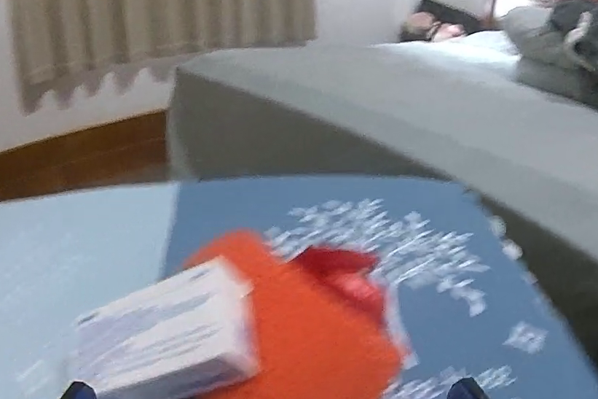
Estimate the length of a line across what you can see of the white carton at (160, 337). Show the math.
Physical size ≈ 6.2 cm
Edges: (143, 287), (182, 398)
Size in pixels = √((182 - 143)² + (398 - 287)²) = 118 px
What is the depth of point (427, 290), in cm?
33.0
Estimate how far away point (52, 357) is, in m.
0.275
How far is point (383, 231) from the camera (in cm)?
40.2
